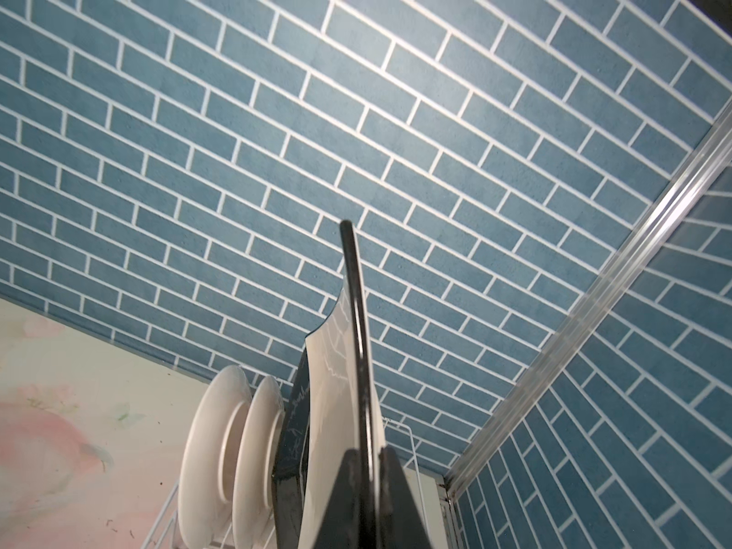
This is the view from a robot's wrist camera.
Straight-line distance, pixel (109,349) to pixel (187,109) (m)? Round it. 0.42
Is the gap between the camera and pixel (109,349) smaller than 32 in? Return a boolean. True
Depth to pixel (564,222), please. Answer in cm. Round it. 52
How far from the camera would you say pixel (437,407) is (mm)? 653
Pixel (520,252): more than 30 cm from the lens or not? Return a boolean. True
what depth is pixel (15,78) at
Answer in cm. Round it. 46
